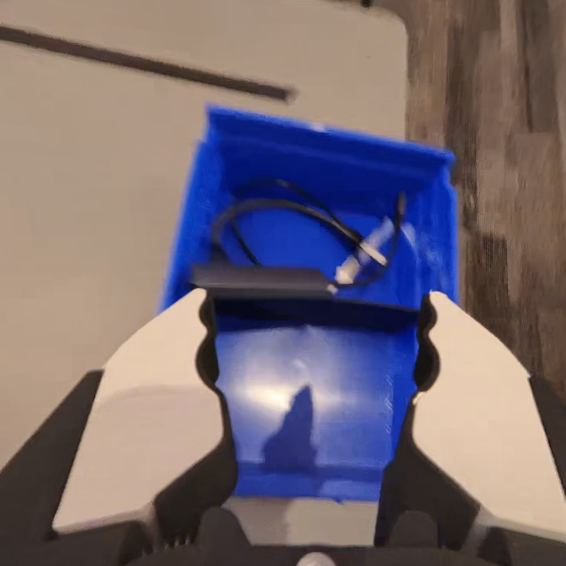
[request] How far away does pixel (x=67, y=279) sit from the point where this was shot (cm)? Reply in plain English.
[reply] Relative to the camera, pixel (x=67, y=279) sits at a depth of 37 centimeters.
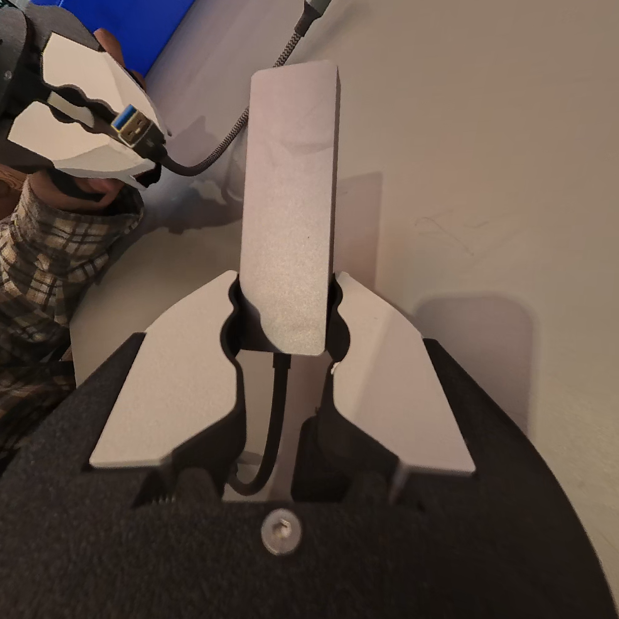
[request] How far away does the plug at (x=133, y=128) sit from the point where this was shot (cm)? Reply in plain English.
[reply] Relative to the camera, the plug at (x=133, y=128) sits at a depth of 14 centimeters.
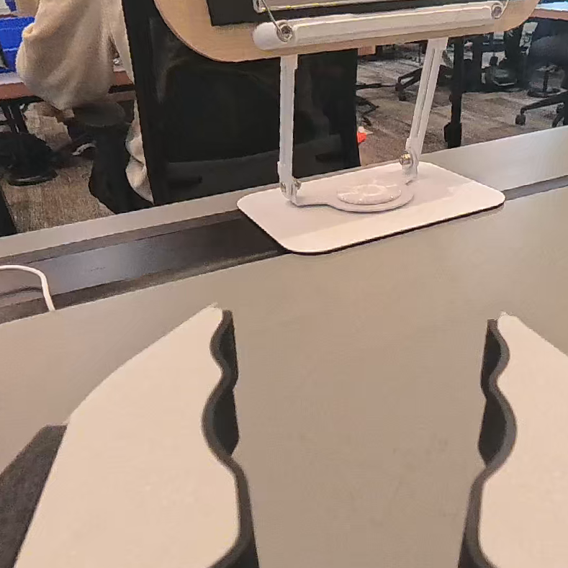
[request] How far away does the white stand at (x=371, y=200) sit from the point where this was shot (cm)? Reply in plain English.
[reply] Relative to the camera, the white stand at (x=371, y=200) sits at a depth of 55 centimeters.
